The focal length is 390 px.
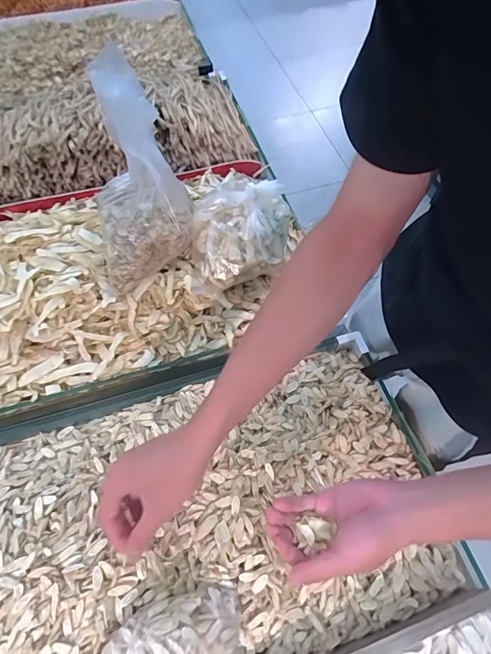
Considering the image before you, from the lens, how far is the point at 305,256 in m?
0.361

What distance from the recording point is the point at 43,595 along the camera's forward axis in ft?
1.326

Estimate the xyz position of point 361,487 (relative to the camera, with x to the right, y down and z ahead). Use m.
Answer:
(0.115, 0.159, 0.382)

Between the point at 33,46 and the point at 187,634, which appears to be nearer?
the point at 187,634

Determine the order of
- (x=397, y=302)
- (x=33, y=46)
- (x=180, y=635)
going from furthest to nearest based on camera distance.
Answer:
(x=33, y=46), (x=397, y=302), (x=180, y=635)

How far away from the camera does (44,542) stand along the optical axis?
1.412ft

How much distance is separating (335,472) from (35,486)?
0.396 m

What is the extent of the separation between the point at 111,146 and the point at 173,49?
1.629 feet

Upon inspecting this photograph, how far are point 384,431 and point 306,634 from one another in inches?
10.22

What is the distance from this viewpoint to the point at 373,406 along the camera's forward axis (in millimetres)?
565

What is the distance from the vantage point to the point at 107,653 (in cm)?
37.8

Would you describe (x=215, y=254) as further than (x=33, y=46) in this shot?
No

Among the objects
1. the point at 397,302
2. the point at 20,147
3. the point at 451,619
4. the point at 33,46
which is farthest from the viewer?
the point at 33,46

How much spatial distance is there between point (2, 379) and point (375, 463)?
0.552 meters

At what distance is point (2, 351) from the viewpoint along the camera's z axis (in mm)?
582

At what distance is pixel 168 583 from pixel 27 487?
227 millimetres

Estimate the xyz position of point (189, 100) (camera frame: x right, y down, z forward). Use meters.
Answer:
(-0.122, -0.494, 0.842)

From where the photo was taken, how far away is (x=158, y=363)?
608 millimetres

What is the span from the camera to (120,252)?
53.6cm

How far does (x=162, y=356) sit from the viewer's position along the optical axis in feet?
2.009

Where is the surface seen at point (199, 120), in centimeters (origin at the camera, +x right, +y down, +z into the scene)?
(-9.7, -43.3, 80.9)

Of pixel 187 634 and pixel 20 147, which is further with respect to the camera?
pixel 20 147

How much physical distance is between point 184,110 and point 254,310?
1.615 ft
